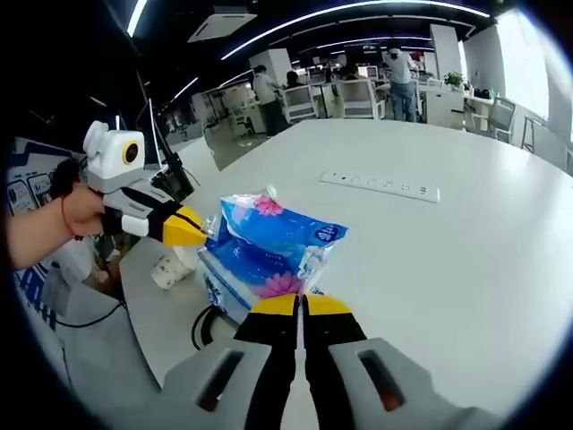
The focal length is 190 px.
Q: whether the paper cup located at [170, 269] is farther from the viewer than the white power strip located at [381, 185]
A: no
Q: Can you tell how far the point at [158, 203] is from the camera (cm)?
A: around 17.8 centimetres
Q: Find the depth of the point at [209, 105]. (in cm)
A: around 448.9 centimetres
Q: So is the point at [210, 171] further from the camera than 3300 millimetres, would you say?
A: no
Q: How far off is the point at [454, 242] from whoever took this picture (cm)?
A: around 23.2 centimetres
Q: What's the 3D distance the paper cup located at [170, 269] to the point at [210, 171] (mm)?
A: around 1932 millimetres
